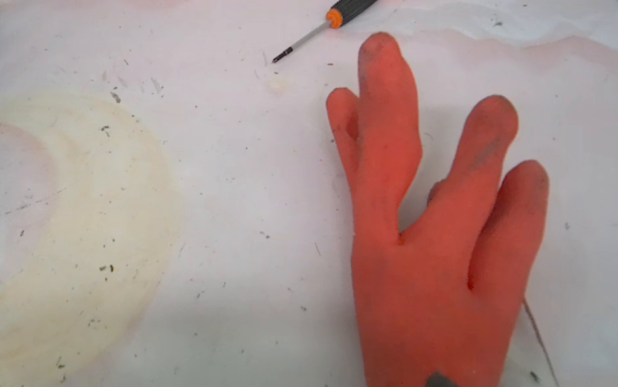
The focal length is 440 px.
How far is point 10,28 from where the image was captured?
0.24m

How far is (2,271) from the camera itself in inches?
6.47

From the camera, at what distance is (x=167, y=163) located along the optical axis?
0.679ft

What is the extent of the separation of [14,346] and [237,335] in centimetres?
8.6

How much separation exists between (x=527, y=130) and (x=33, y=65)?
0.27 m

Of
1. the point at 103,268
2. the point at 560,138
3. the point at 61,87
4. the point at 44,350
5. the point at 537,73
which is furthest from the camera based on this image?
the point at 537,73

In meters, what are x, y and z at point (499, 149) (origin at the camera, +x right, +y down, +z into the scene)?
(0.066, -0.016, 0.185)

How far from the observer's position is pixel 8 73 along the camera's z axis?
22.4cm

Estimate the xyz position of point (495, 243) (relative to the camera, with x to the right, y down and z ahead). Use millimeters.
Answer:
(60, 15, 174)

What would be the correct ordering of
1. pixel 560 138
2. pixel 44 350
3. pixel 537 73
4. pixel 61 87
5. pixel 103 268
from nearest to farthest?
pixel 44 350 → pixel 103 268 → pixel 61 87 → pixel 560 138 → pixel 537 73

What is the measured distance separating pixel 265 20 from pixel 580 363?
0.22 metres

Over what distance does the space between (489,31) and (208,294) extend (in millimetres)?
228

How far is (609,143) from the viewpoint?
25.3cm

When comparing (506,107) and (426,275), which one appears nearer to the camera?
(426,275)

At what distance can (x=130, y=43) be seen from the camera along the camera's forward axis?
25.2 centimetres

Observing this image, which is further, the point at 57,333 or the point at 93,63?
the point at 93,63

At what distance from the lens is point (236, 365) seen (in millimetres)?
165

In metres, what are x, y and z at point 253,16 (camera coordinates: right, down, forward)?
(-0.037, -0.107, 0.279)

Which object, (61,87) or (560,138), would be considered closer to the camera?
(61,87)

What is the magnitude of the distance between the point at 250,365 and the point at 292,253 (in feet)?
0.15

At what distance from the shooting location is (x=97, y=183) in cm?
19.4

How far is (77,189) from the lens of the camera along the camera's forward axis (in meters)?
0.19

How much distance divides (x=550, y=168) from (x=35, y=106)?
262 millimetres
